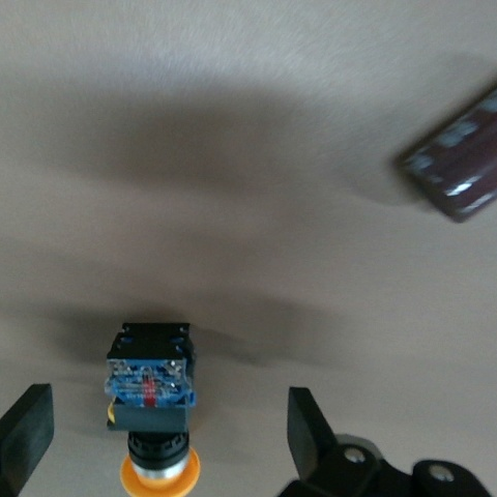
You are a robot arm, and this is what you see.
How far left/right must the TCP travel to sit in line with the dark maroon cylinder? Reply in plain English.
The lateral shift required before the jaws line up with the dark maroon cylinder is 102 mm right.

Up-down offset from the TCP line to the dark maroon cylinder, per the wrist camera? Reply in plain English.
On the wrist cam picture, the dark maroon cylinder is away from where the fingers aim, vertically, by 93 mm up.

